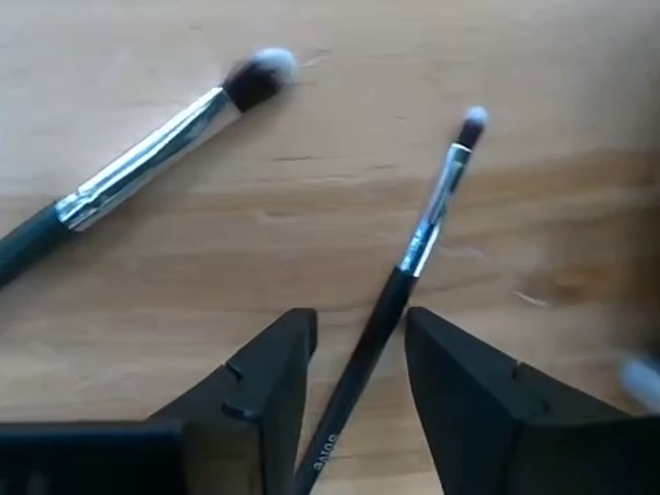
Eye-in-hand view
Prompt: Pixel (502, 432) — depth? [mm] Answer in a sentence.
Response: The camera is 63 mm from pixel (502, 432).

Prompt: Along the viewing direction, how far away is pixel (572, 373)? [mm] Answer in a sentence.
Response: Its depth is about 115 mm.

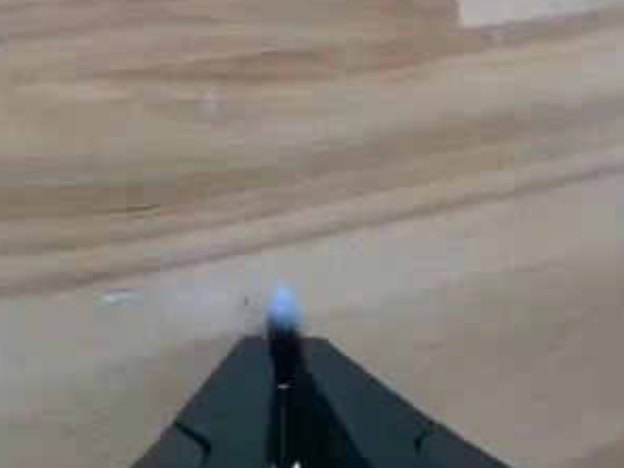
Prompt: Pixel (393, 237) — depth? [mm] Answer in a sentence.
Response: The camera is 115 mm from pixel (393, 237).

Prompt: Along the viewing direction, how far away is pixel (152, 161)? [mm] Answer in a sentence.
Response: Its depth is about 100 mm.

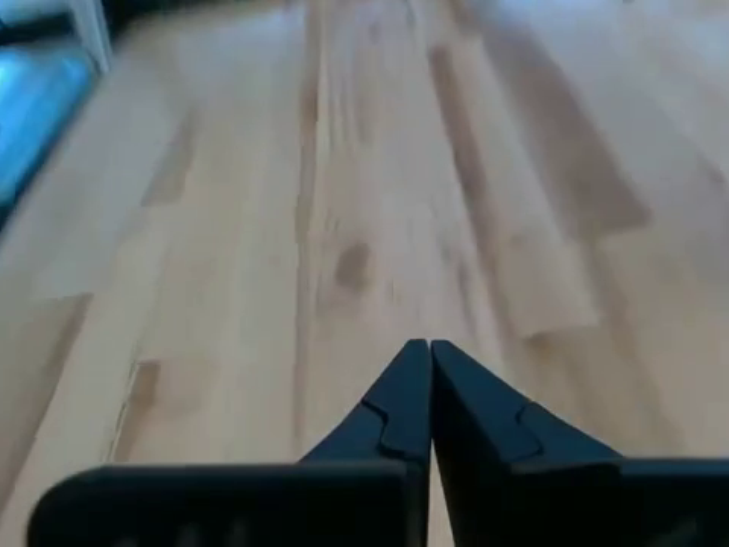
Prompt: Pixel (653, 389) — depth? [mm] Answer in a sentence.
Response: The camera is 182 mm from pixel (653, 389).

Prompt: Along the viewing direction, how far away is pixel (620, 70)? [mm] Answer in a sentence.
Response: Its depth is about 317 mm.

